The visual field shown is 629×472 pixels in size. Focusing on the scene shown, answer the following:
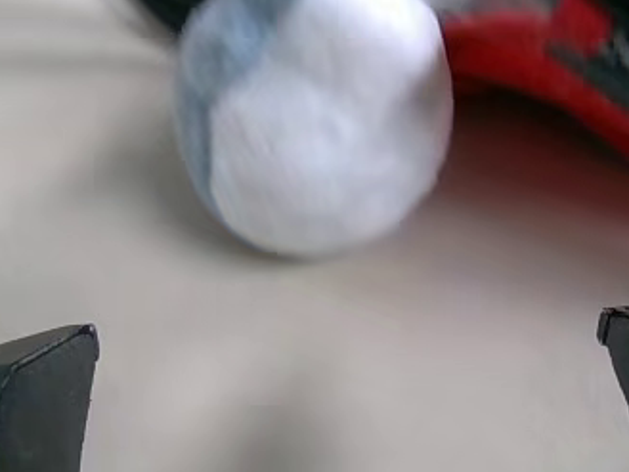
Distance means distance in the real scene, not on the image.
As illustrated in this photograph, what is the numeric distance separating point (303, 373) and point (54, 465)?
0.10 meters

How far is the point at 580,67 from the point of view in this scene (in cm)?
15.4

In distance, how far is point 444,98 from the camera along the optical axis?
185mm

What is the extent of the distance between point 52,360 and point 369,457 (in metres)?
0.10

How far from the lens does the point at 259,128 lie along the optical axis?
0.16 m

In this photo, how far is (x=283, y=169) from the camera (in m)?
0.17

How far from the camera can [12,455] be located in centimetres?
7.1

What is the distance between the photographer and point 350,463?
0.17 m

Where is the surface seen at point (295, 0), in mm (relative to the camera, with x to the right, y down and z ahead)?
(-4, -49, 157)

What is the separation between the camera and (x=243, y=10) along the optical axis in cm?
15.3

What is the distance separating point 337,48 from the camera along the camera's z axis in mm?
163

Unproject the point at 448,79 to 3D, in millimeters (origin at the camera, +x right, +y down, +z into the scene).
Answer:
(33, -39, 188)

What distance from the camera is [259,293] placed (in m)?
0.19

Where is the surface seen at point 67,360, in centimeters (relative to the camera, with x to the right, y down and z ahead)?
(-3.1, 1.5, 9.1)
